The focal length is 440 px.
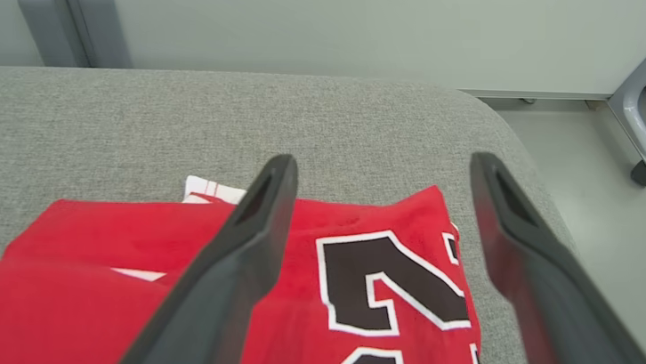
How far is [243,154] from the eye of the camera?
0.280 meters

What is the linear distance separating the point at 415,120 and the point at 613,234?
489 mm

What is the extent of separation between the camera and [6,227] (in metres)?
0.231

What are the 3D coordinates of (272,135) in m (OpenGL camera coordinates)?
(-0.033, 0.031, -0.294)

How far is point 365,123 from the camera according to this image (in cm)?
31.8

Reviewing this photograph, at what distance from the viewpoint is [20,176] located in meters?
0.247

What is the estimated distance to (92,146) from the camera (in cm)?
26.5

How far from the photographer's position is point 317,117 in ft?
1.022

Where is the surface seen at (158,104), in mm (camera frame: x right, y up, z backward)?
(-107, 51, -293)

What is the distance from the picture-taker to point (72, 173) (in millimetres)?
253

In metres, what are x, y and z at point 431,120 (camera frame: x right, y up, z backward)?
(0.085, 0.048, -0.335)

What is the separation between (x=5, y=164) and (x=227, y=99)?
12.9 cm

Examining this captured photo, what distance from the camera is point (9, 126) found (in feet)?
0.864

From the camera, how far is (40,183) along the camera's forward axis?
247 mm
